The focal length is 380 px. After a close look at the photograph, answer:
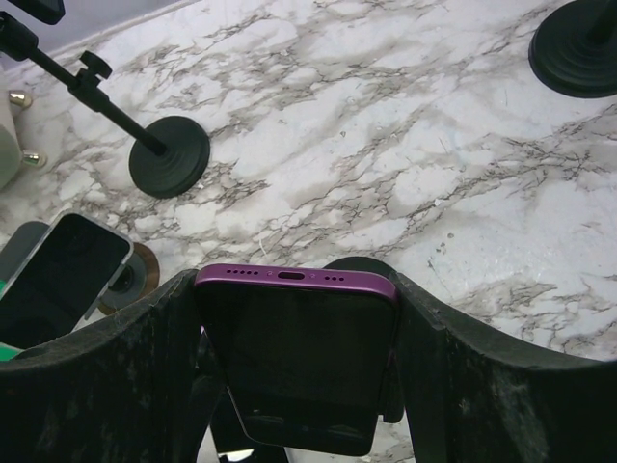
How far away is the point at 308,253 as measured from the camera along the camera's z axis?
0.410 m

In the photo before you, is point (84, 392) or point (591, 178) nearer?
point (84, 392)

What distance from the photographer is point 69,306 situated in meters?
0.380

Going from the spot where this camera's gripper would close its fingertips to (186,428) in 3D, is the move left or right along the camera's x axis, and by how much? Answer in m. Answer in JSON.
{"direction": "left", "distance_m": 0.043}

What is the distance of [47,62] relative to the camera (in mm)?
326

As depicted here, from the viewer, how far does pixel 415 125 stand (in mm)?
416

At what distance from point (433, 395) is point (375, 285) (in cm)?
3.5

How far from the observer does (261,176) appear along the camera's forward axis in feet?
1.477

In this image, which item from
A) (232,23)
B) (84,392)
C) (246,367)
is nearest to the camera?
(84,392)

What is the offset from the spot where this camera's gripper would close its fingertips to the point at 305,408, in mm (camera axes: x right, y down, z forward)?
(3, 55, 11)

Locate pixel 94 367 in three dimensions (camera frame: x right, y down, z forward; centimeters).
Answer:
(-4.2, 2.6, 7.3)

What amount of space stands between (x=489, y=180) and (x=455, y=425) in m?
0.348

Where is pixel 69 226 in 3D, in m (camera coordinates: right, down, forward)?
(-0.232, -0.008, 0.359)

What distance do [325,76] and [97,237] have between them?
31.7cm

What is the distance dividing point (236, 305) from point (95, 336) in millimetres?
48

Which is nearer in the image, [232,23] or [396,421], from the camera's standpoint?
[396,421]

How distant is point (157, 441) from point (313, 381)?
0.064 m

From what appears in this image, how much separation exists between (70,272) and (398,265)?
0.327 m

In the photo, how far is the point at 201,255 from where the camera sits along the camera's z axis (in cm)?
44.3

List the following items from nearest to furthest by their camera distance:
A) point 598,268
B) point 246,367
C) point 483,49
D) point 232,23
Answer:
point 246,367 < point 598,268 < point 483,49 < point 232,23

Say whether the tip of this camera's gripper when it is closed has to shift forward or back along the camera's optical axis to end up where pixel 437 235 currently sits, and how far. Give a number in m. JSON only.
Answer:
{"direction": "forward", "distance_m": 0.230}

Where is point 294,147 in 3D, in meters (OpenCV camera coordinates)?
(-0.020, -0.103, 0.449)

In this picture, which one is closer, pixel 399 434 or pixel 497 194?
pixel 399 434

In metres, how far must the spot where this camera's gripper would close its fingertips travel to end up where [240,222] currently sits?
0.303

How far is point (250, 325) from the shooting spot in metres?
0.132

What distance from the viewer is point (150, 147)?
45.5 centimetres

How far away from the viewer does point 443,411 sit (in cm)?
8.7
